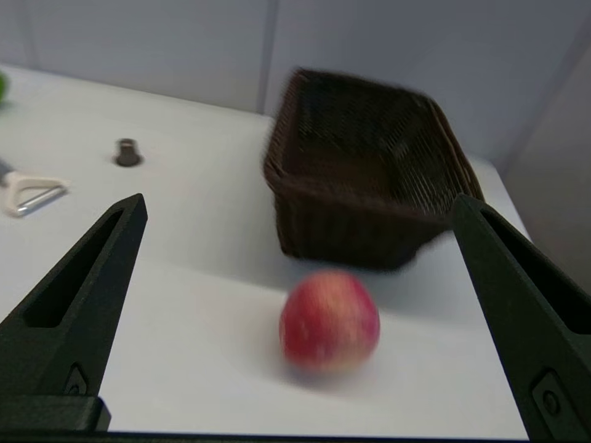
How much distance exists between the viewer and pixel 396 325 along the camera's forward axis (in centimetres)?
38.5

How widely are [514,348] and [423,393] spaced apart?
0.856ft

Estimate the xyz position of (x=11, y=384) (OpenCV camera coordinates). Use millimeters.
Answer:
(-49, 28, 58)

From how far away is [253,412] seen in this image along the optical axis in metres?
0.291

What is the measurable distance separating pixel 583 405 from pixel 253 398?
10.09 inches

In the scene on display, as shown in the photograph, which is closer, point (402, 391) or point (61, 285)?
point (61, 285)

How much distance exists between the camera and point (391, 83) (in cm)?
61.8

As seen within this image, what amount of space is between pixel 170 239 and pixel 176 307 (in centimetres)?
9.3

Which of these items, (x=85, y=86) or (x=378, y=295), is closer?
(x=378, y=295)

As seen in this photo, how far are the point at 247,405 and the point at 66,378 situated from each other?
249mm

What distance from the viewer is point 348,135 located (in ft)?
1.975

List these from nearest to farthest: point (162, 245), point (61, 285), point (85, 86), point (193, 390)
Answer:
point (61, 285) < point (193, 390) < point (162, 245) < point (85, 86)

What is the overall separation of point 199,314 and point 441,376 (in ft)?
0.708

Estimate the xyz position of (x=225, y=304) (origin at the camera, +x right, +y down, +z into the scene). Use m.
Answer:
(-0.066, 0.078, 0.365)

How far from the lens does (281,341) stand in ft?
1.028

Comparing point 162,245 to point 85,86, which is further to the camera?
point 85,86

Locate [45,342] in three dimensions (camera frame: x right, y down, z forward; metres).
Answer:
(-0.048, 0.023, 0.067)

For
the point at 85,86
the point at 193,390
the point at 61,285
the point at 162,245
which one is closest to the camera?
the point at 61,285

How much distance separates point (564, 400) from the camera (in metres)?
0.086

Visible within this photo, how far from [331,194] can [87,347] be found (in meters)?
0.281

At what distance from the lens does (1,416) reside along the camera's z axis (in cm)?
5.2

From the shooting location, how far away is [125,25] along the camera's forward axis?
22.89 inches

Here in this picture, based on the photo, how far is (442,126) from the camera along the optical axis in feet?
1.645
